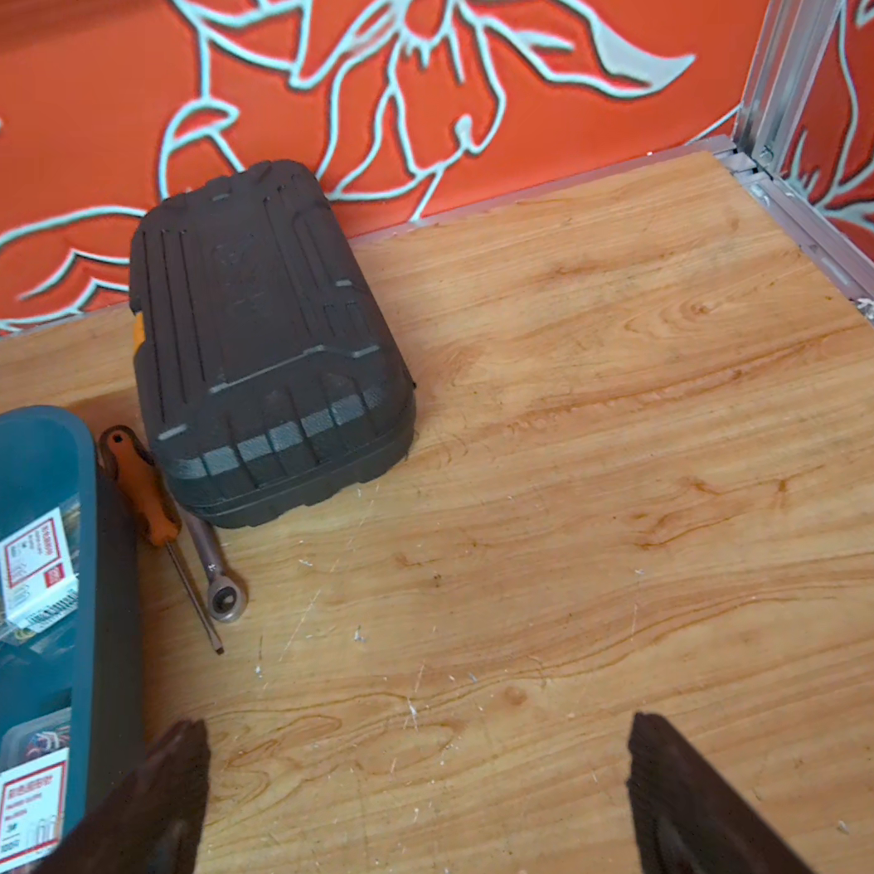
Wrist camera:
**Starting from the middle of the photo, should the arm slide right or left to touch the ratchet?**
Left

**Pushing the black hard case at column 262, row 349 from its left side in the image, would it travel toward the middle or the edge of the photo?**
The middle

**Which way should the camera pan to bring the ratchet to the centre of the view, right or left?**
Left

